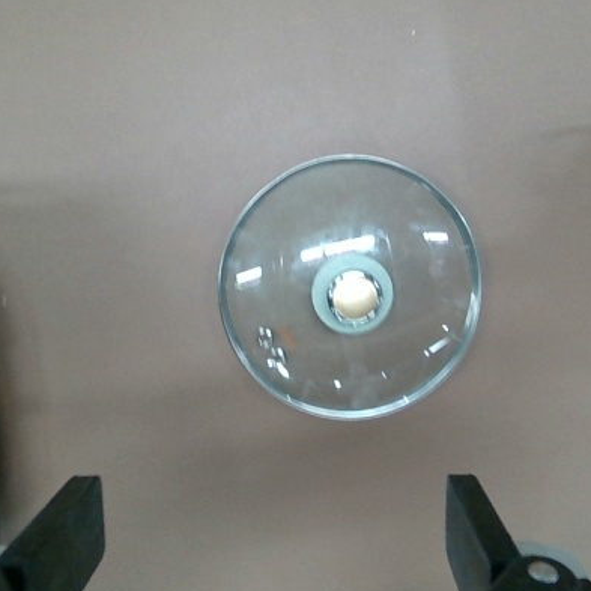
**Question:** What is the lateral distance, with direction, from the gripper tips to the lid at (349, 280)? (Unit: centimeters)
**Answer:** Measured left/right from the fingertips, the lid at (349, 280) sits 4 centimeters to the right.

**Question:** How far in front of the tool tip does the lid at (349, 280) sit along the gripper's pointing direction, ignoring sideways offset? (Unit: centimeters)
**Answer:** For the fingertips to be even with the lid at (349, 280), the arm must advance 34 centimeters.

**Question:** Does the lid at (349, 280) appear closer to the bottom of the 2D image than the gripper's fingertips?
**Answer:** No.

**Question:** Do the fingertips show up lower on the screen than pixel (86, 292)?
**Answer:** Yes.

